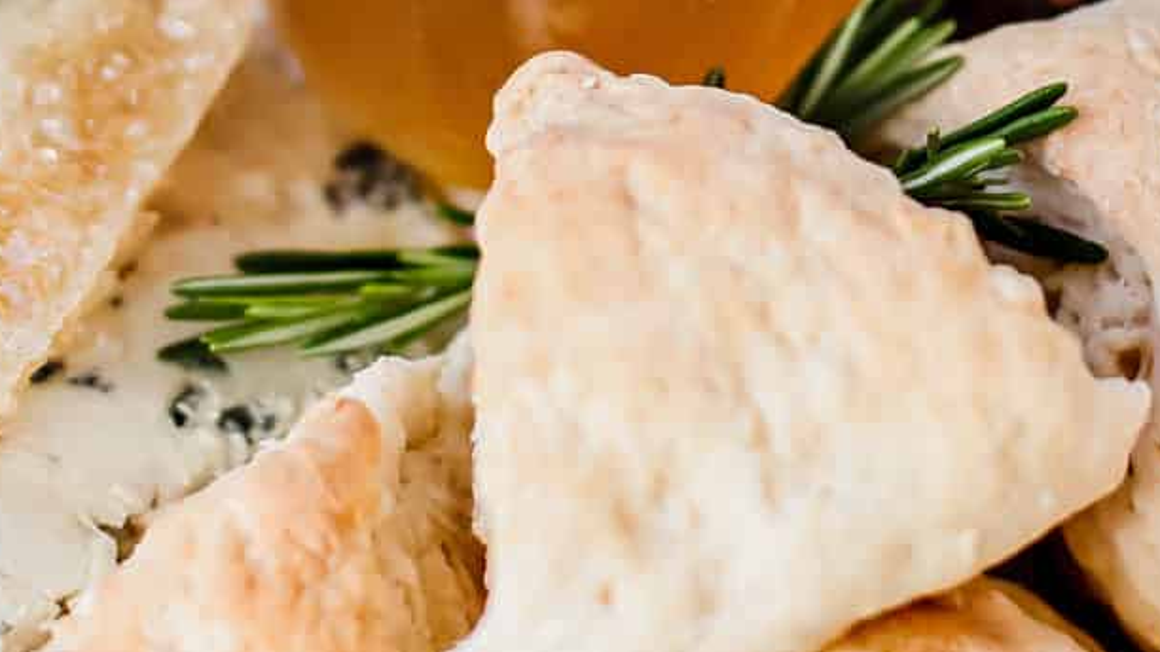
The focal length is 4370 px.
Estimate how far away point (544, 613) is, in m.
0.373
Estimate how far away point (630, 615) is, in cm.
37.4
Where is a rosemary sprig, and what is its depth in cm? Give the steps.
Pixel: (817, 93)
Edge pixels: (162, 355), (1060, 88)
Span in pixels = √((1060 − 162)² + (355 − 88)²) = 937 px
Actual span ≈ 9.1 cm
Depth = focal length × actual span ÷ span in pixels = 4370 × 9.1 ÷ 937 = 42.4 cm
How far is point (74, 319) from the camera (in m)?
0.417
